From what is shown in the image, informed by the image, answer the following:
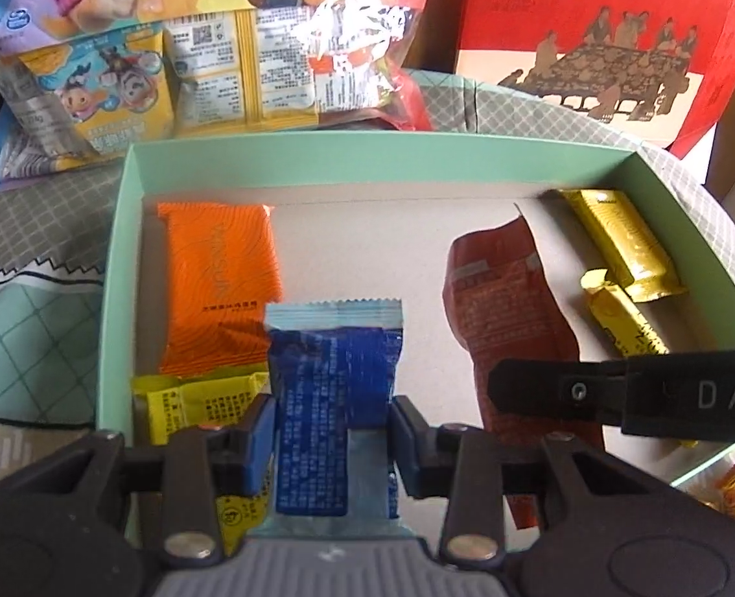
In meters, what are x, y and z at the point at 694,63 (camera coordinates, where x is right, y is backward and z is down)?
(0.408, -0.438, -0.281)

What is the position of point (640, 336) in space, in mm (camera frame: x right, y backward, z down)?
(171, -266, 24)

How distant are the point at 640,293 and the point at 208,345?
27.7 cm

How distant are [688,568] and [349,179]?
0.284m

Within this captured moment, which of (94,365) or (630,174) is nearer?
(94,365)

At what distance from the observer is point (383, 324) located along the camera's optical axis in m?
0.159

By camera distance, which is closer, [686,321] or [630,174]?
[686,321]

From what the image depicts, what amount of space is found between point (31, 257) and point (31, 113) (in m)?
0.111

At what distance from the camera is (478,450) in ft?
0.303

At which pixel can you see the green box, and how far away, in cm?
(117, 276), 19.7 cm

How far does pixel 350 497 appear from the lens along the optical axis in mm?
133

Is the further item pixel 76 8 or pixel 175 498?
pixel 76 8

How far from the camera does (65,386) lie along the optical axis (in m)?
0.205

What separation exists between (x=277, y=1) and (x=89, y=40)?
127 mm

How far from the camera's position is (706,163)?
662 mm

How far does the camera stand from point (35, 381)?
0.203m

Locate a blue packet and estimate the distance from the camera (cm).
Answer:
(331, 386), 14.9 cm

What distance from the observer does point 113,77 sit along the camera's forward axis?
0.263 meters

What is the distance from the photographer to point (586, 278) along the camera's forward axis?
287mm
